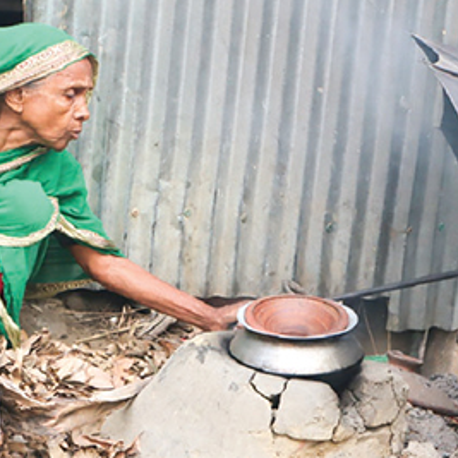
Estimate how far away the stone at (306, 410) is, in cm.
296.9
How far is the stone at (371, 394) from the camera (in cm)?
311.1
